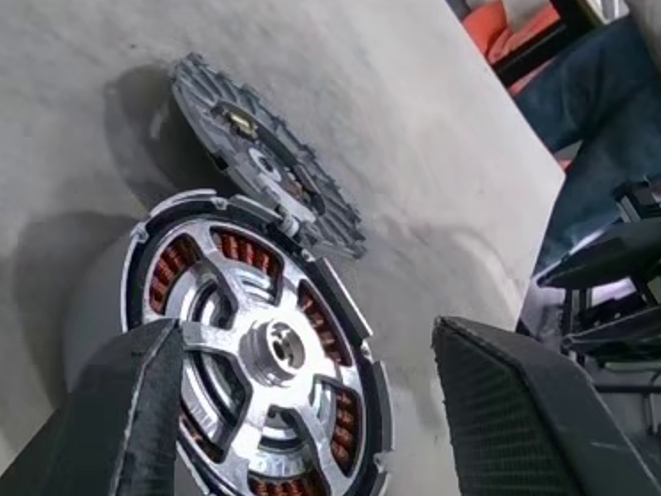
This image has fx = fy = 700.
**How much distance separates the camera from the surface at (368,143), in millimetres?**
Approx. 364 mm.

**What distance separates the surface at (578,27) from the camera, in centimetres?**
Approx. 137.4 cm.

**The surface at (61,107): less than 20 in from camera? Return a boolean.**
True

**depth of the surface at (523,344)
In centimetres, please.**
Approx. 9.1 cm.

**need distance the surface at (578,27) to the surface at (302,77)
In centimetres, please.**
Approx. 118.2 cm.

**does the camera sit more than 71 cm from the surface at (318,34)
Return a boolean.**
False

